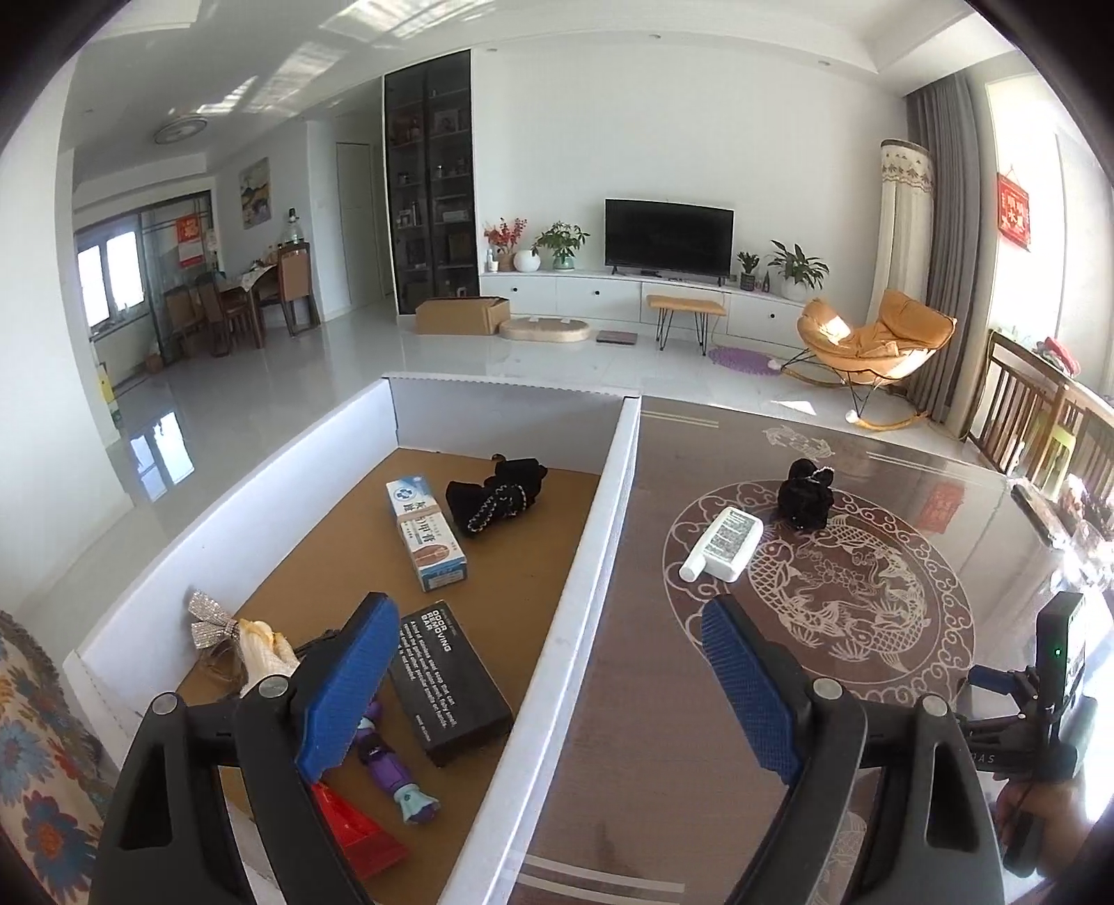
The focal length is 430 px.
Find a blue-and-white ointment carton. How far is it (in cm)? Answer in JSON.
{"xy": [427, 540], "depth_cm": 35.4}
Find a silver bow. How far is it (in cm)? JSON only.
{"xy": [209, 620], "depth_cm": 22.6}
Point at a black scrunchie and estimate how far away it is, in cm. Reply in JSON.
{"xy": [805, 491], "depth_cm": 39.3}
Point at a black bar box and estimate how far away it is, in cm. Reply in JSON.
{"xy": [446, 679], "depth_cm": 23.6}
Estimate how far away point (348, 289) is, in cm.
388.8
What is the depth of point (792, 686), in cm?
6.8
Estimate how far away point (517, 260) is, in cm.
281.2
